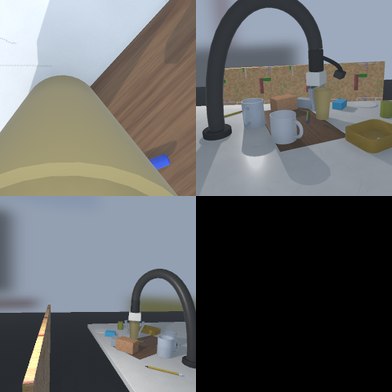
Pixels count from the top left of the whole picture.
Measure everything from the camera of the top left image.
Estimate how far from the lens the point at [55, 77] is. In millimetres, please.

around 153 mm

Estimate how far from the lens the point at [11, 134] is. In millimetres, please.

around 71 mm

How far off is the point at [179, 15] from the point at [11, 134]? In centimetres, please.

around 12.2 cm

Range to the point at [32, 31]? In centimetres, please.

around 14.9 cm

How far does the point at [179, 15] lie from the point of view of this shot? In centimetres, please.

around 15.7 cm

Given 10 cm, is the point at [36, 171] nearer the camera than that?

yes

